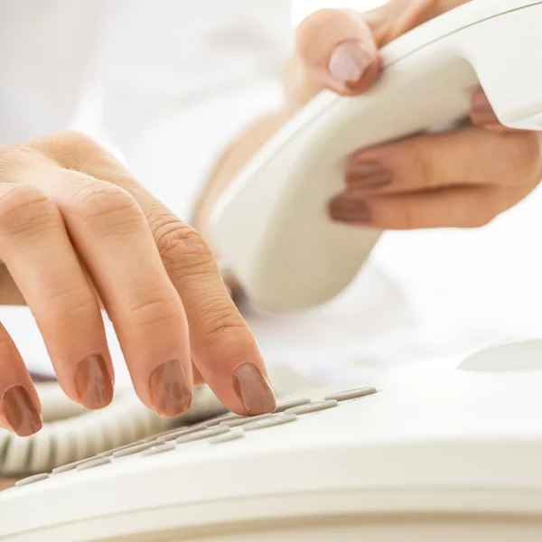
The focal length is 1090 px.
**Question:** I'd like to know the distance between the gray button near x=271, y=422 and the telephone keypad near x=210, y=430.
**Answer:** 0.8 in

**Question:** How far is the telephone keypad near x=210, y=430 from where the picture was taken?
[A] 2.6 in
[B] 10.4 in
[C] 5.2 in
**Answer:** [B] 10.4 in

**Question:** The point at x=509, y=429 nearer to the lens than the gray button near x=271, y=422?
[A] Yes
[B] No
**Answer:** [A] Yes

